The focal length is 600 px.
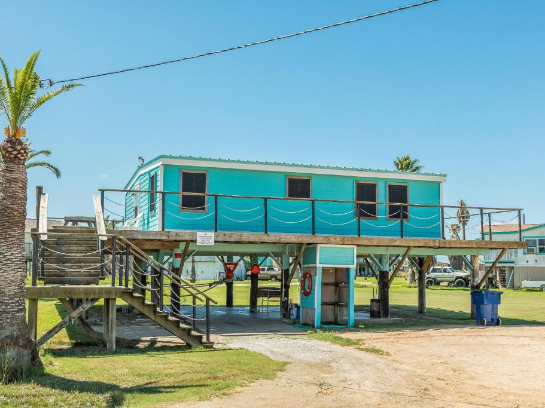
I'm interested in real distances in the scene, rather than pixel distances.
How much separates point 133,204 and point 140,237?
6.25m

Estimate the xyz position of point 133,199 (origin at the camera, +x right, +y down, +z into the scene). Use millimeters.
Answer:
(-5319, -160, 23138)

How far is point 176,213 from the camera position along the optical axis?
19.4m

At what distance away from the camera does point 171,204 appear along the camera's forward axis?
1926 cm

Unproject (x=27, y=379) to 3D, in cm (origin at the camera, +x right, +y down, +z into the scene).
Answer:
(-423, 303, 1040)

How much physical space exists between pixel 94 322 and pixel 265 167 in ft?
25.9

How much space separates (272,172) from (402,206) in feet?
16.1

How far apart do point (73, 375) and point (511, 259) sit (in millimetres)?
45769

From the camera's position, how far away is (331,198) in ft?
70.1

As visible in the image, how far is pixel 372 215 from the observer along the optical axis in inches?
860

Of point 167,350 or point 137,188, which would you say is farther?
point 137,188

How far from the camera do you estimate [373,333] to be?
18.2 metres

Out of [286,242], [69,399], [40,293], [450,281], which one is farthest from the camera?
[450,281]

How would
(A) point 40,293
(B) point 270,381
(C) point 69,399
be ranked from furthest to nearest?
(A) point 40,293, (B) point 270,381, (C) point 69,399

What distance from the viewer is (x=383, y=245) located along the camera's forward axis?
2038 centimetres

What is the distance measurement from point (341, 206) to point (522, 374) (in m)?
10.4

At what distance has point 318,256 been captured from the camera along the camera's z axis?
1941 cm

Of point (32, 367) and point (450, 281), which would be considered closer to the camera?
point (32, 367)

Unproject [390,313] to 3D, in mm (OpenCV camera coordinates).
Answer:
(5075, 4715, 26002)

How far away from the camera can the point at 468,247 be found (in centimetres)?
2172

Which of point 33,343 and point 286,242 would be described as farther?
point 286,242

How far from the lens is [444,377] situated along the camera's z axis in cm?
1150

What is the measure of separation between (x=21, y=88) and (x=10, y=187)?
6.35ft
